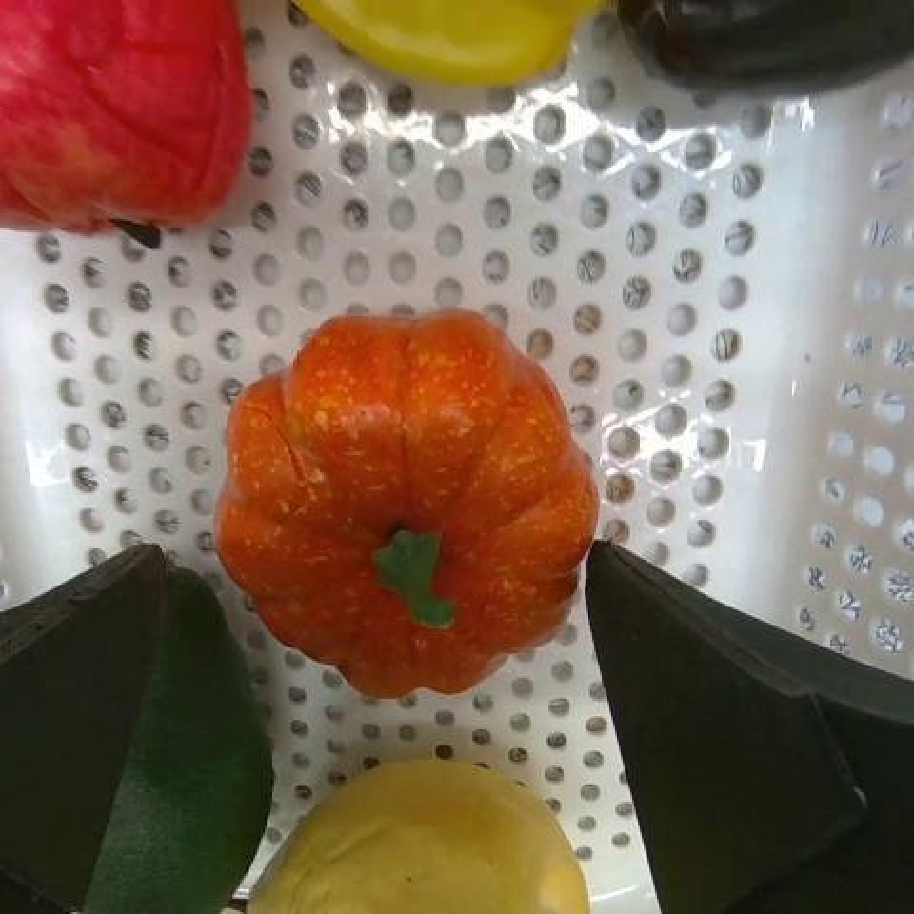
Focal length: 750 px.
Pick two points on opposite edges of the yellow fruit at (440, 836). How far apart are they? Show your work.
Physical size: about 6.9 cm
Edges: (290, 836), (566, 836)
Size in the image = 566 - 290 = 276 px
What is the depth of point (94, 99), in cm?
11.2
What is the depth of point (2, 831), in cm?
8.6
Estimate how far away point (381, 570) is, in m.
0.14
